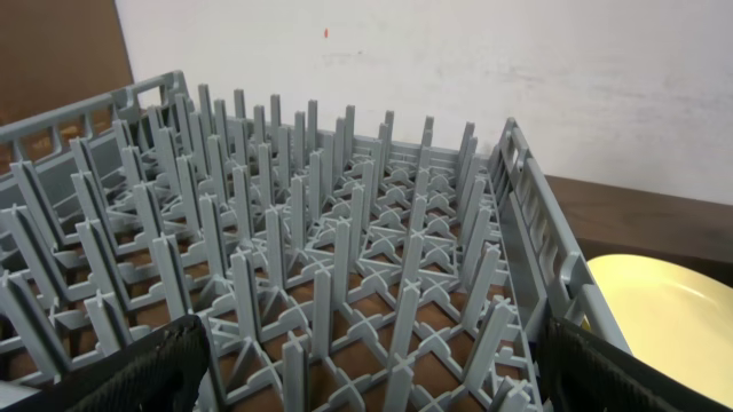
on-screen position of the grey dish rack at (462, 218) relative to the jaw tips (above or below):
Above
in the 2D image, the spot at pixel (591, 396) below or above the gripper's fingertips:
Below
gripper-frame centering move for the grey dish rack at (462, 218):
Right 10cm; down 12cm
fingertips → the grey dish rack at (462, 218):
34cm
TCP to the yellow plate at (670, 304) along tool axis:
20cm
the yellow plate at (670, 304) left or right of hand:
Right
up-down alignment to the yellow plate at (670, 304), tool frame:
Down 17cm
